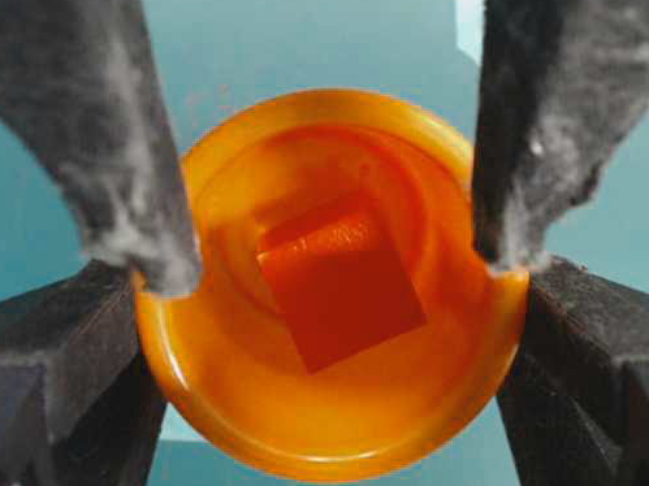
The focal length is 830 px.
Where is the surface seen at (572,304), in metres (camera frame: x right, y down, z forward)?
(0.034, 0.008, 0.114)

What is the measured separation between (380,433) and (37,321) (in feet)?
0.166

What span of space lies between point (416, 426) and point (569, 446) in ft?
0.086

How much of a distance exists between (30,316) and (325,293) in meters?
0.041

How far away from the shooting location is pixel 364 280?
0.115 m

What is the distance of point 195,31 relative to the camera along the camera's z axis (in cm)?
26.0

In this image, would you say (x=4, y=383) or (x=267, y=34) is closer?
(x=4, y=383)

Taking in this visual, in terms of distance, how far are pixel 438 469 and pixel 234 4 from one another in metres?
0.162

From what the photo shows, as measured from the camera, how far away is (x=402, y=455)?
0.118 meters

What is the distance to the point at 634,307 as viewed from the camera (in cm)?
11.2

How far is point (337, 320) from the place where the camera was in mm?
115

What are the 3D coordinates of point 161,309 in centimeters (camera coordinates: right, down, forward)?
(-2.4, 1.0, 12.0)

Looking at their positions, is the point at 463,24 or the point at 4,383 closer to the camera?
the point at 4,383

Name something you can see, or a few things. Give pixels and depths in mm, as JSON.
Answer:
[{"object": "pale tape strip", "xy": [468, 3], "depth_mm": 264}, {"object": "orange block", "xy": [341, 289], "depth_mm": 115}, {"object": "translucent orange cup", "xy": [331, 438], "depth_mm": 120}]

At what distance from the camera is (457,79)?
26.3 centimetres

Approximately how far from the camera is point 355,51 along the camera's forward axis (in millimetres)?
262

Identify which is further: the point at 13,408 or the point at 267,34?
the point at 267,34

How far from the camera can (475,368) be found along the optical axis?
4.73 inches
